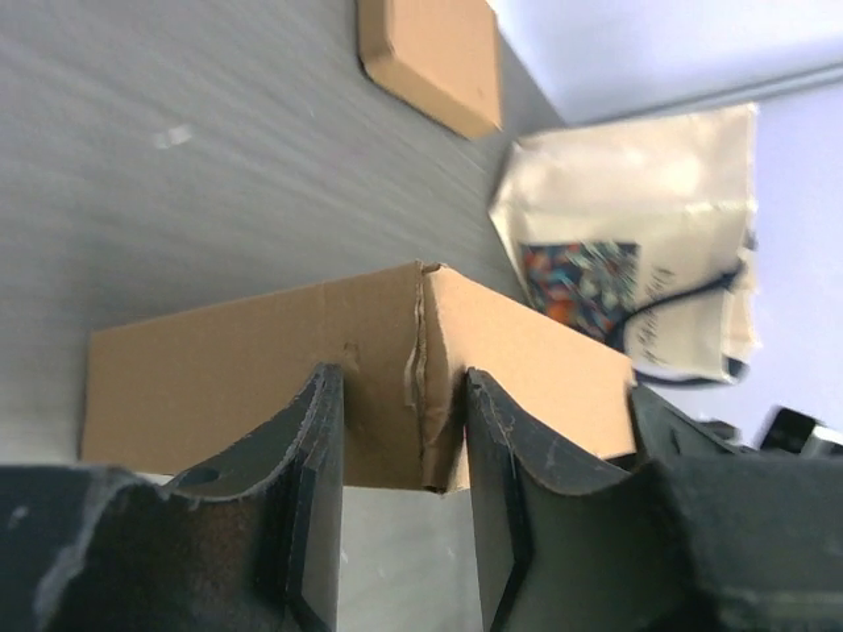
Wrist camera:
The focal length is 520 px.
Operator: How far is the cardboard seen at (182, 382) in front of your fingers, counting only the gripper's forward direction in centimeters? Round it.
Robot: 2 centimeters
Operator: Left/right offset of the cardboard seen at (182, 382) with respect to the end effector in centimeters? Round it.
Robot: left by 8 centimeters
